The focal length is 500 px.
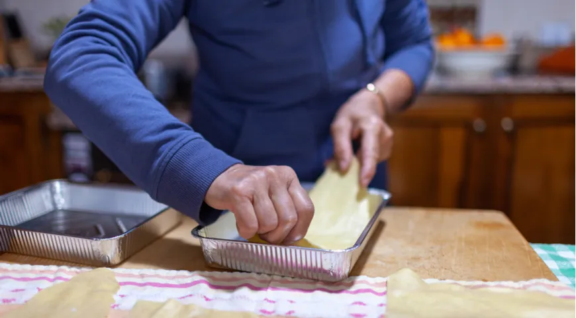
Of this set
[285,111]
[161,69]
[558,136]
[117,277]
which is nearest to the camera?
[117,277]

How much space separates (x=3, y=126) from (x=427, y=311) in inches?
73.1

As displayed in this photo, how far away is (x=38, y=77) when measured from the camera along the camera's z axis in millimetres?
1902

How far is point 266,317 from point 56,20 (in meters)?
2.15

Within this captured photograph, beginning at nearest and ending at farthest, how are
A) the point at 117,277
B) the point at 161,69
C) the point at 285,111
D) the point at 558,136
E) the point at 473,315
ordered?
1. the point at 473,315
2. the point at 117,277
3. the point at 285,111
4. the point at 558,136
5. the point at 161,69

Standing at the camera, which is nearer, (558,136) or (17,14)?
(558,136)

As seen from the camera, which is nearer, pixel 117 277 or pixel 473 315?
pixel 473 315

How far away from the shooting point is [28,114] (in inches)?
73.1

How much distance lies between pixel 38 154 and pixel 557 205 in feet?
6.21

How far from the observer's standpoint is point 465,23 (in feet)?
7.20

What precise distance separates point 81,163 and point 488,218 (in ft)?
4.95

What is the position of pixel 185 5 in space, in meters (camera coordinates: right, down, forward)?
(-0.16, -0.24, 0.78)

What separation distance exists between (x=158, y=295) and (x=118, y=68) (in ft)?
0.95

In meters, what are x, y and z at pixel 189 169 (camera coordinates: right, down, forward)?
(-0.12, 0.01, 0.59)

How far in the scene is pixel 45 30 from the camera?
2346mm

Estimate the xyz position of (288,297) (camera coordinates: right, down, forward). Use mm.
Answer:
(1, 157, 567)

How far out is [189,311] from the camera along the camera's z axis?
53cm

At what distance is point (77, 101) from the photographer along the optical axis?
63cm

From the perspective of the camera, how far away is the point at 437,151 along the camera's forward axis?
1.75 meters

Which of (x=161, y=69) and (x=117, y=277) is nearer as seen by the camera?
(x=117, y=277)

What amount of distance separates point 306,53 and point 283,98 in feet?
0.30

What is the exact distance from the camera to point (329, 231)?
737mm

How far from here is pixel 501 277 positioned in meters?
0.62
